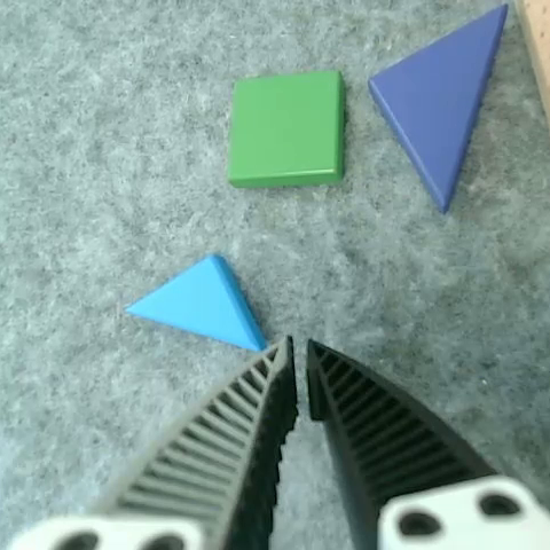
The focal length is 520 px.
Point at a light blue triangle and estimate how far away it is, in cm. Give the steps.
Location: (197, 304)
Opposite edges: (194, 332), (217, 255)
Span in the image = √((217 - 194)² + (332 - 255)²) = 80 px
Physical span ≈ 2.5 cm
Depth = focal length · physical span / span in the image = 520 · 2.5 / 80 = 16.2 cm
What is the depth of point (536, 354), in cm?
14.5
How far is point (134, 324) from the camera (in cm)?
17.4
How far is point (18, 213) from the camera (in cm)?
18.8
